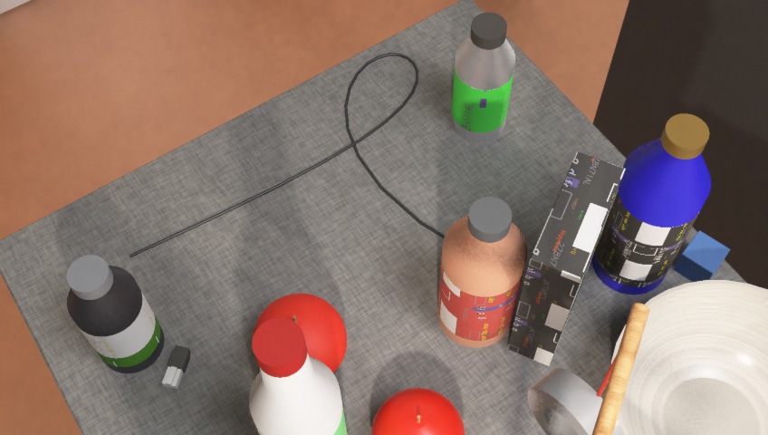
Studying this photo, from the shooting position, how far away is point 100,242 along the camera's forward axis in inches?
32.65

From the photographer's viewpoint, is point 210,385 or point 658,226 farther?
point 210,385

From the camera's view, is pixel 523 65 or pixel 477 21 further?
pixel 523 65

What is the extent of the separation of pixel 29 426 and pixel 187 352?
102.9 cm

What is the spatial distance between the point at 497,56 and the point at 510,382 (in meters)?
0.273

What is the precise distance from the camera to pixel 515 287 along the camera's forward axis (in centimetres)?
70.0

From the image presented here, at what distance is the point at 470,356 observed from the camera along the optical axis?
2.521 feet

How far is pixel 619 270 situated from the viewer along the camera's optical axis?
76.8 cm

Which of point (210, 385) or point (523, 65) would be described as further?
point (523, 65)

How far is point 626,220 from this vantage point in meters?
0.713

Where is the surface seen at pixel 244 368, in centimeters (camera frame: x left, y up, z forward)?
(11.4, -12.4, 76.7)

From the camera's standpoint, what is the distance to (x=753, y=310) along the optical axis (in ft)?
2.402

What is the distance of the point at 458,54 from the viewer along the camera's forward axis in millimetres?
808

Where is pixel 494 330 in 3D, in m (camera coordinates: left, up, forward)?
(-0.088, -0.091, 0.747)

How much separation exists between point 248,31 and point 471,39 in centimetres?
139.7

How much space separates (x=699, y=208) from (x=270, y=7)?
160.3cm

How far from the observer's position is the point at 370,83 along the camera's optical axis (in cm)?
91.5
